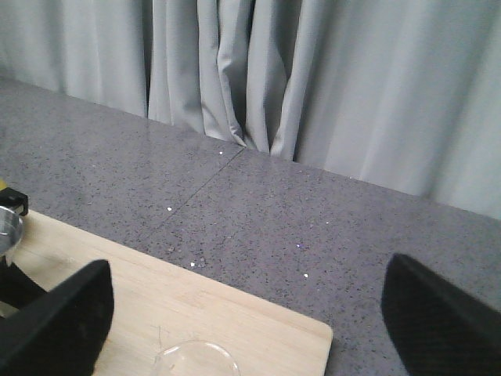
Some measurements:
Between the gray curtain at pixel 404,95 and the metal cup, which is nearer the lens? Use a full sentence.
Out of the metal cup and the gray curtain at pixel 404,95, closest to the camera is the metal cup.
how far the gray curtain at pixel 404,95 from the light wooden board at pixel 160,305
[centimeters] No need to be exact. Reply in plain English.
Straight-line distance, the gray curtain at pixel 404,95 to the light wooden board at pixel 160,305: 42 cm.
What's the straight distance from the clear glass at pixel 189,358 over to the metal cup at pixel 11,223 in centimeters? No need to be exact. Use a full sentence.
The direct distance between the clear glass at pixel 189,358 and the metal cup at pixel 11,223 works out to 16 cm.
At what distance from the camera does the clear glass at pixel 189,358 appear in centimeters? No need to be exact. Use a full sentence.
The distance between the camera and the clear glass at pixel 189,358 comes out to 28 cm.
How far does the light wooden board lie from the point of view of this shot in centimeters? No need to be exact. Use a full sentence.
From the viewpoint of this photo, the light wooden board is 32 cm away.
